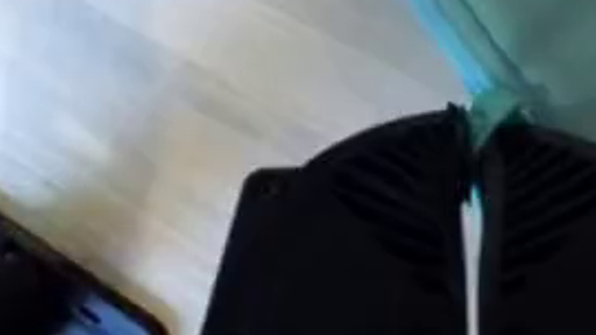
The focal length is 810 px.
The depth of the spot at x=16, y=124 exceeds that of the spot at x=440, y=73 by 160 mm.
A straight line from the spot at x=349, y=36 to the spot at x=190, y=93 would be 97 mm long.
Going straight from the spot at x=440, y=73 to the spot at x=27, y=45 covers 240 mm.
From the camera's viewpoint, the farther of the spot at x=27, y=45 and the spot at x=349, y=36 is the spot at x=27, y=45.
